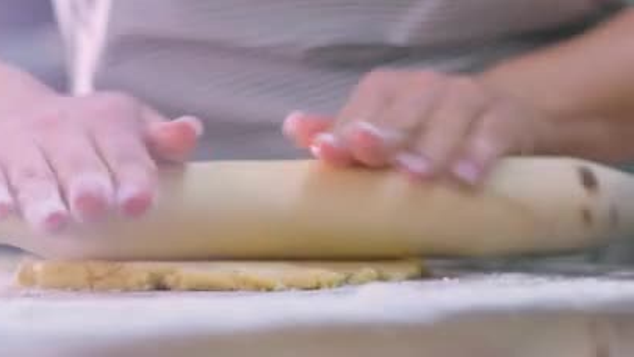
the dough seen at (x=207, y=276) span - 0.25 metres.
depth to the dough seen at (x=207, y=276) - 1.21 metres.
